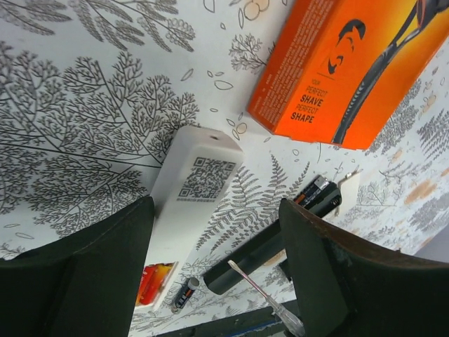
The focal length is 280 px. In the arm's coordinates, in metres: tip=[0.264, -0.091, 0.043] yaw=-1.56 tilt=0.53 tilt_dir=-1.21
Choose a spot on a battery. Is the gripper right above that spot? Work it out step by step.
Battery: pixel (189, 288)
Where the gripper would land: (210, 196)
Offset right in the picture ≈ -0.013 m
Offset up in the picture ≈ -0.125 m
Picture right, in the arm's axes = (cos(yaw), sin(yaw)) = (cos(-1.56), sin(-1.56)) = (0.011, -1.000)
Picture up, in the arm's axes = (-sin(yaw), cos(yaw)) = (1.000, 0.011)
Move = offset right × picture right + offset up × picture up = -0.013 × (0.011, -1.000) + (-0.125) × (1.000, 0.011) = (-0.125, 0.012) m
New position = tip + move = (0.264, -0.091) + (-0.125, 0.012) = (0.139, -0.079) m
Distance to move = √((-0.125)² + 0.012²) = 0.126 m
Lined up (within 0.02 m)? 0.126 ≥ 0.02, so no
